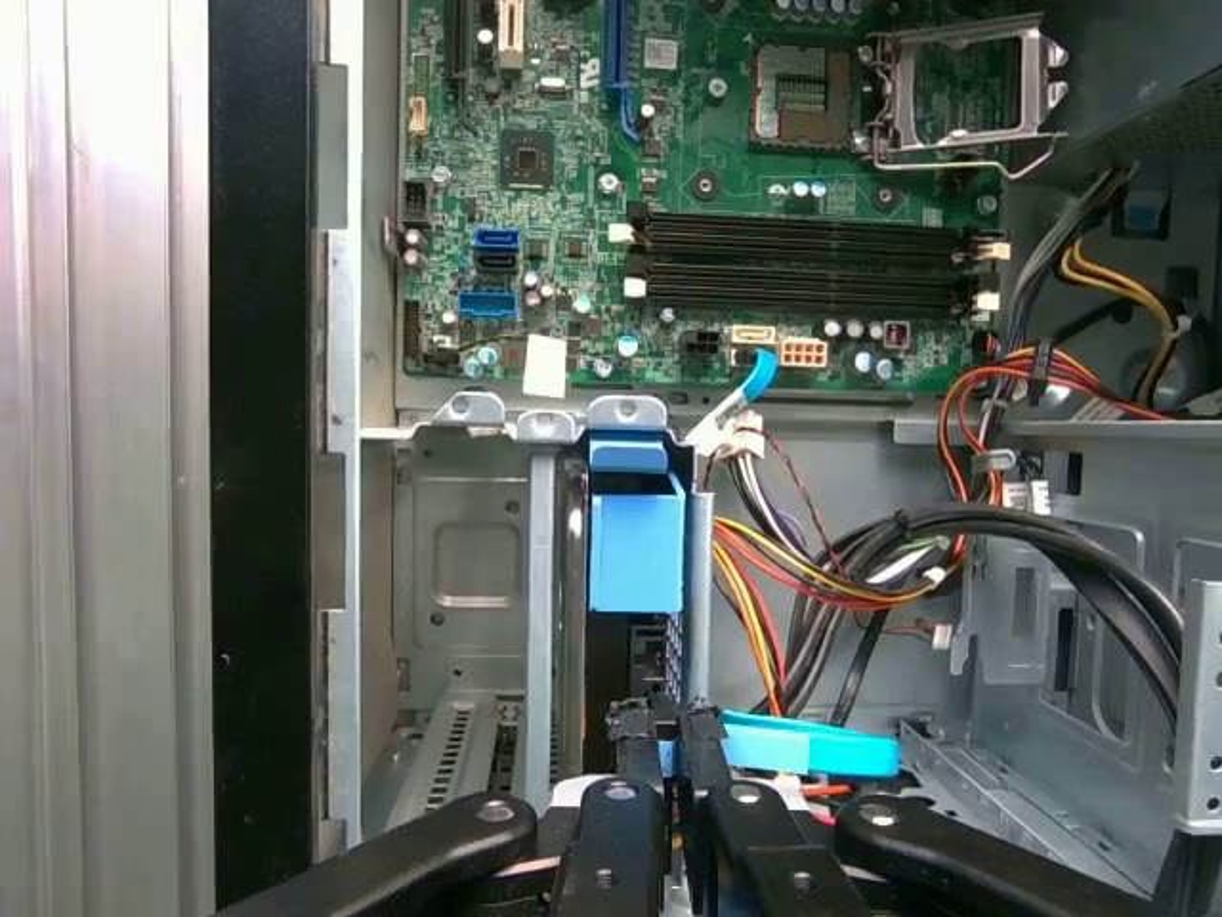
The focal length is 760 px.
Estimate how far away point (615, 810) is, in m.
0.108
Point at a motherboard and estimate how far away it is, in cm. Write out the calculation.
Pixel: (642, 190)
Edges: (404, 194), (1001, 199)
Apparent span = sqrt((1001 - 404)^2 + (199 - 194)^2) = 597 px
True span: about 24.2 cm
Distance from the camera = focal length * true span / apparent span = 760 * 24.2 / 597 = 30.8 cm
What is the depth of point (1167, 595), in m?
0.212
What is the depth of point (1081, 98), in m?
0.277
